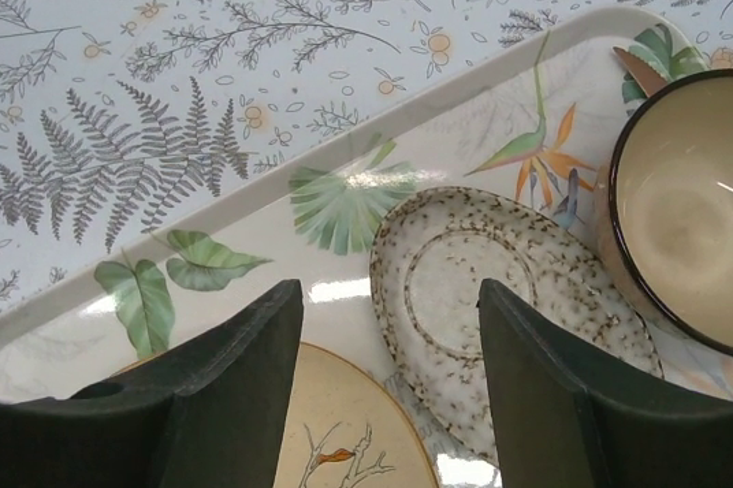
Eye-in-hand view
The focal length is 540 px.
**Question:** How far away from the fingertips is the beige bowl at (714, 198) (mm)? Tell me briefly.
**Answer:** 215 millimeters, roughly.

**Question:** How far is the tray at (304, 222) from the end effector fingertips (mm)? Tell me briefly.
**Answer:** Around 152 millimeters, I'd say.

**Question:** Report fingertip-to-painted plate at (356, 481) range. (in mm) Tell me briefly.
**Answer:** I'd put it at 148 millimeters.

**Question:** how much further does the gripper need to advance to be level with the speckled saucer at (450, 238)
(in mm) Tell me briefly.
**Answer:** Close to 95 millimeters.

**Question:** To get my fingers lined up with the speckled saucer at (450, 238), which way and how far do I move sideways (mm)? Tell me briefly.
**Answer:** Probably 30 millimeters right.

